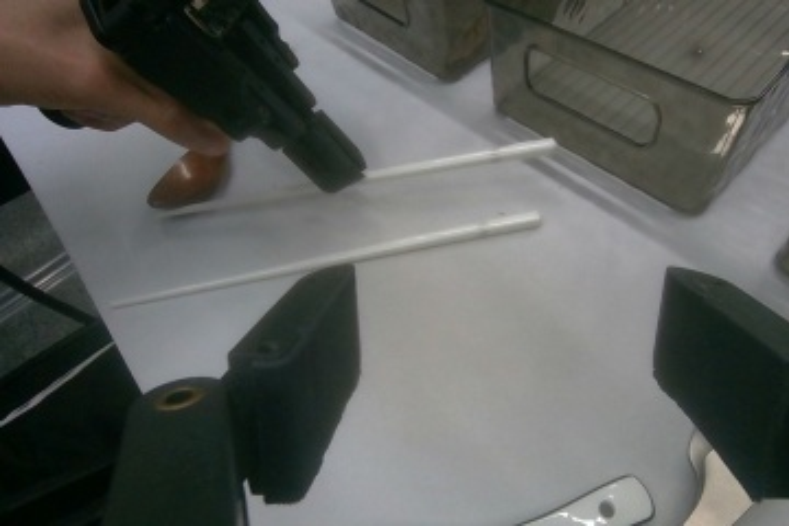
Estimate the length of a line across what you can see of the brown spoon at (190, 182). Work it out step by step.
True size: about 2.8 cm
Edge pixels: (174, 165), (206, 198)
Apparent size = sqrt((206 - 174)^2 + (198 - 165)^2) = 46 px
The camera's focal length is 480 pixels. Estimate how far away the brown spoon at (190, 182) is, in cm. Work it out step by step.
Distance from the camera = focal length * true size / apparent size = 480 * 2.8 / 46 = 29.2 cm
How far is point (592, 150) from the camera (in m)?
0.272
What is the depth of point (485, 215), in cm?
27.4
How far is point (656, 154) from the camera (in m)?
0.238
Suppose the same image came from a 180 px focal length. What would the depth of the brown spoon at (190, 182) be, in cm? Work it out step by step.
Distance from the camera = focal length * true size / apparent size = 180 * 2.8 / 46 = 11.0 cm
